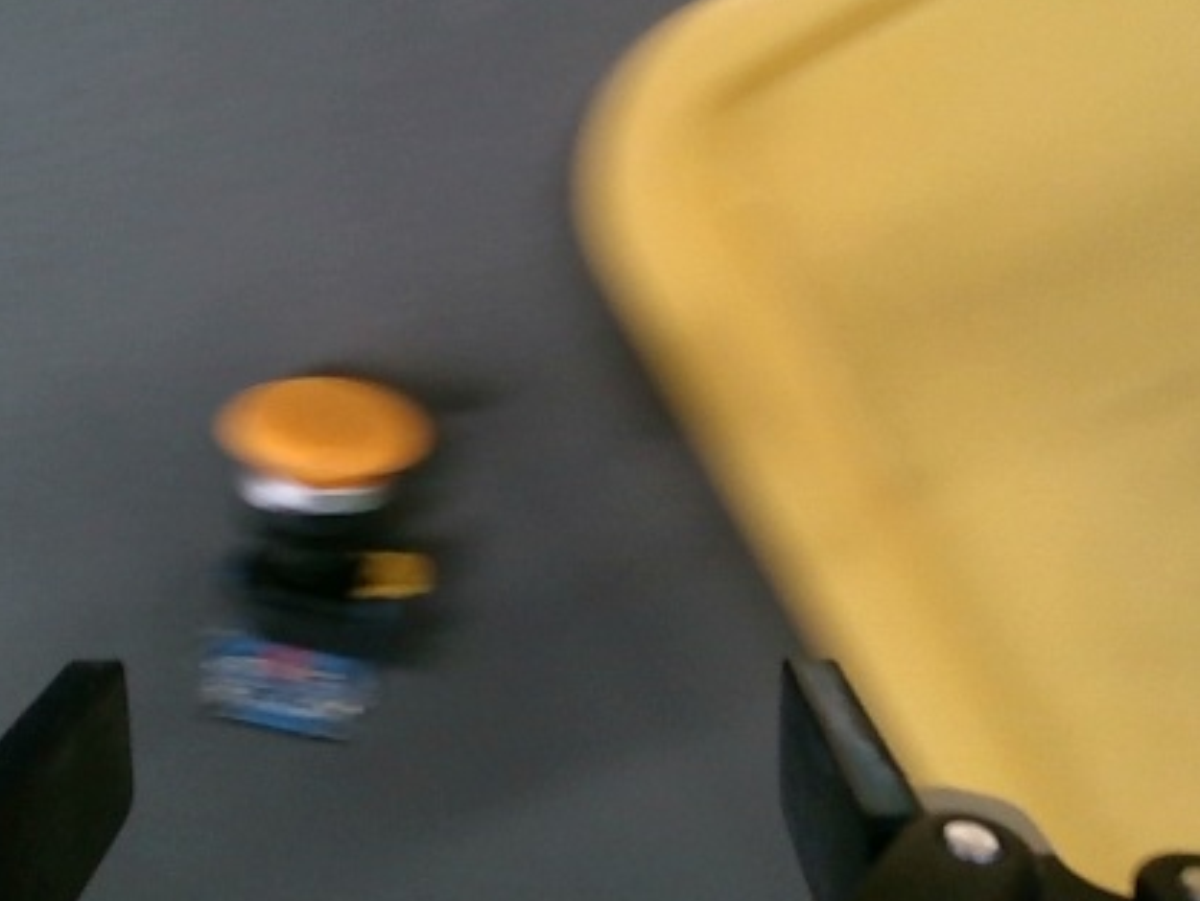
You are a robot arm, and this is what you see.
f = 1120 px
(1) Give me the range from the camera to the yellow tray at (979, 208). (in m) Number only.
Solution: 0.233
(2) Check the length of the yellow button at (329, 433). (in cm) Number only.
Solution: 5.1
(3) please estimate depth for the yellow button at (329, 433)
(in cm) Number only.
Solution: 23.6
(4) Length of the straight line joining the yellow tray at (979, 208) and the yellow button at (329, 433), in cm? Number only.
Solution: 14.5
